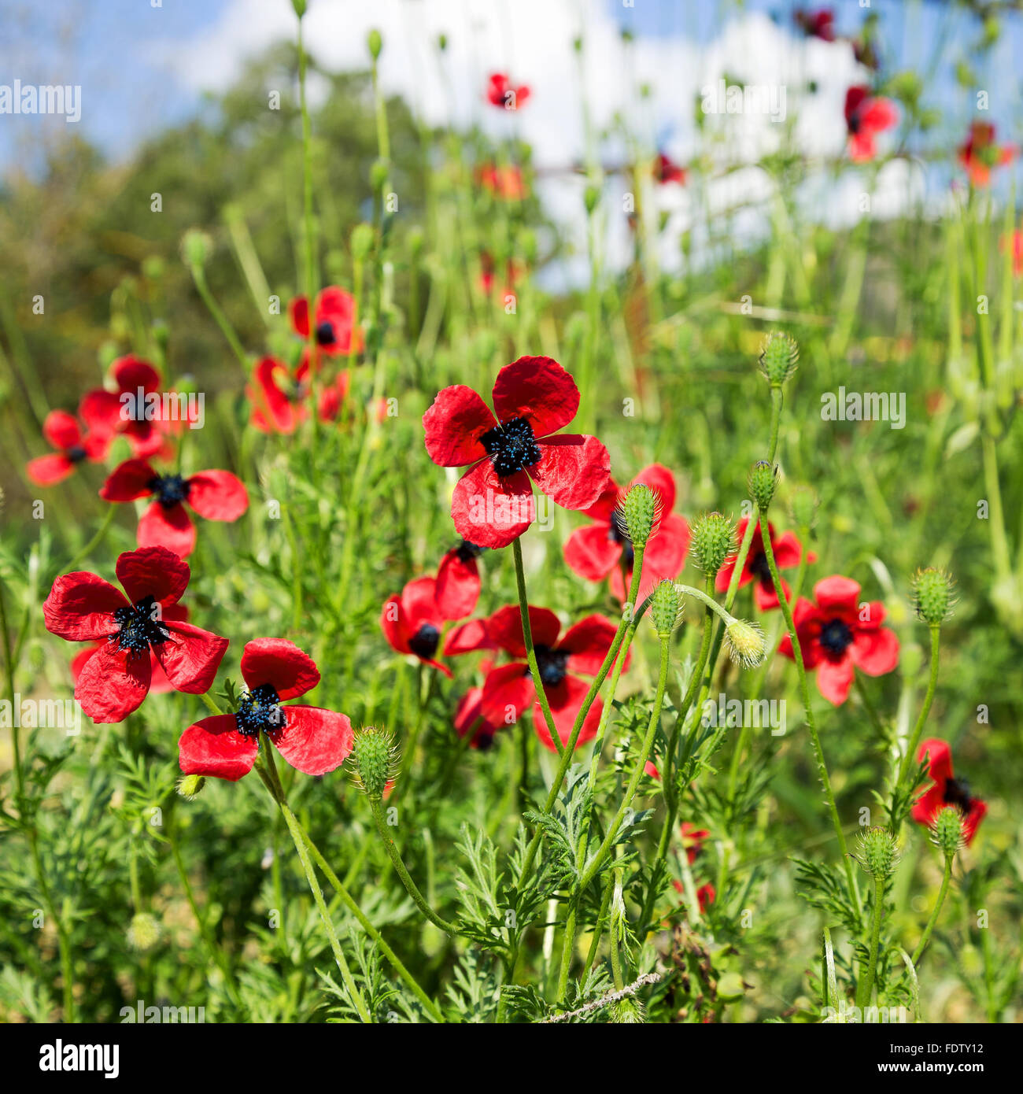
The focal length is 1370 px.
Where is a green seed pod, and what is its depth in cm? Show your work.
Location: (374, 759)
Edge pixels: (372, 726), (376, 798)
Apparent span = sqrt((376 - 372)^2 + (798 - 726)^2) = 72 px
Real span: about 1.6 cm
Depth = focal length * real span / apparent span = 1370 * 1.6 / 72 = 30.4 cm
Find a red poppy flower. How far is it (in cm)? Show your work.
Location: (515, 451)
Edge pixels: (464, 536), (560, 365)
Apparent span = sqrt((560 - 464)^2 + (536 - 365)^2) = 196 px
Real span: about 4.7 cm
Depth = focal length * real span / apparent span = 1370 * 4.7 / 196 = 32.9 cm
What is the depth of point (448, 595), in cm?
38.8
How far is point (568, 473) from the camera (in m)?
0.329
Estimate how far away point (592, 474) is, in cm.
32.5
